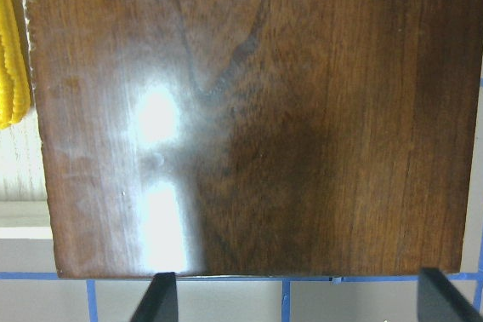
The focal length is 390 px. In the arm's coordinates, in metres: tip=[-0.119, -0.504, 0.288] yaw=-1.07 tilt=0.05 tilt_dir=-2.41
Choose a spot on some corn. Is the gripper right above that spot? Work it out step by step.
Corn: pixel (8, 83)
Spot straight below the gripper: (283, 209)
Error right in the image ≈ -0.193 m
Error up in the image ≈ 0.079 m
Image right, in the arm's axes = (cos(yaw), sin(yaw)) = (cos(-1.07), sin(-1.07)) = (0.480, -0.877)
Image up, in the arm's axes = (-sin(yaw), cos(yaw)) = (0.877, 0.480)
Move = error right × image right + error up × image up = -0.193 × (0.480, -0.877) + 0.079 × (0.877, 0.480) = (-0.023, 0.207) m
Goal = tip + move = (-0.119, -0.504) + (-0.023, 0.207) = (-0.142, -0.297) m
Distance to move = √((-0.023)² + 0.207²) = 0.208 m
Lined up (within 0.02 m)? 0.208 ≥ 0.02, so no
